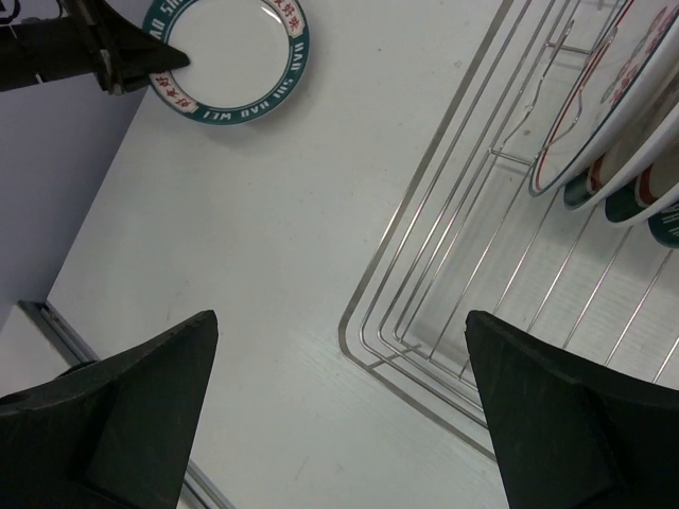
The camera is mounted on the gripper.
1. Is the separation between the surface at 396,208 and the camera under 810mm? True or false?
True.
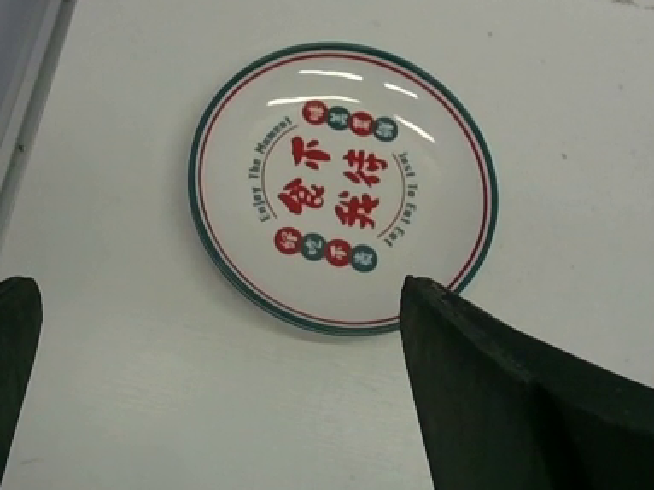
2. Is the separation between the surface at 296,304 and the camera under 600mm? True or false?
True.
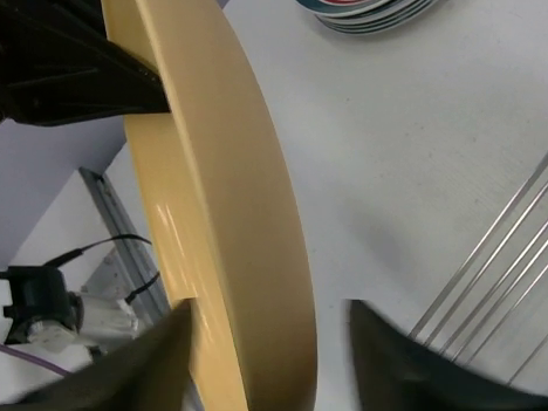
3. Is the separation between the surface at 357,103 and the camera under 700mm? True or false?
True.
